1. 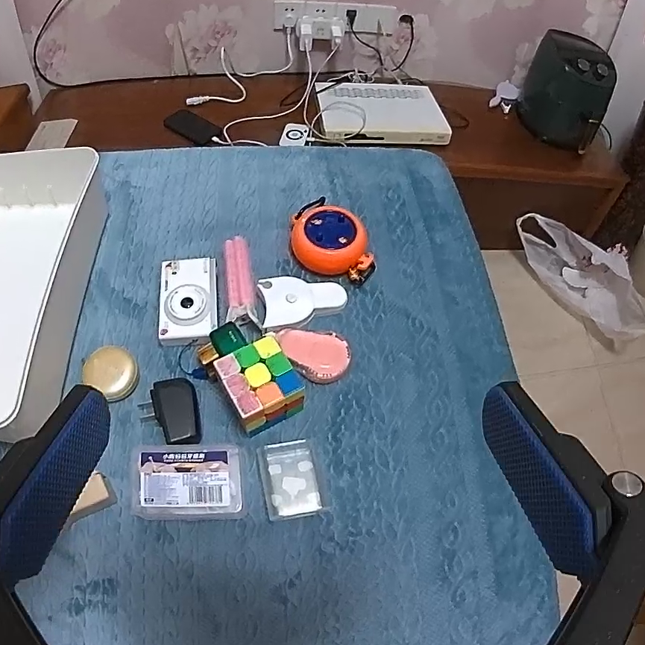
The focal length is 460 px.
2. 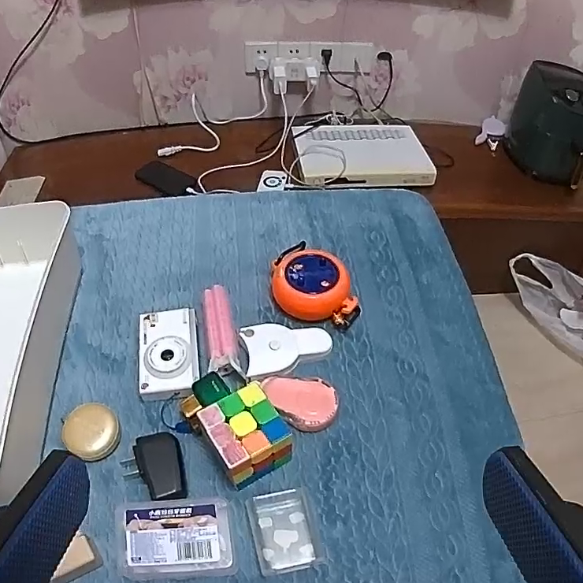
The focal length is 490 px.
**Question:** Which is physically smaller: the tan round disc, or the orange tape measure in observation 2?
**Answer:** the tan round disc

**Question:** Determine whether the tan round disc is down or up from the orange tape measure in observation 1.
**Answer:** down

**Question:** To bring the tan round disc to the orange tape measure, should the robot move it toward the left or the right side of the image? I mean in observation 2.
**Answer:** right

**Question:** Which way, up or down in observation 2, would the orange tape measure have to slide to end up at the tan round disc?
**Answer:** down

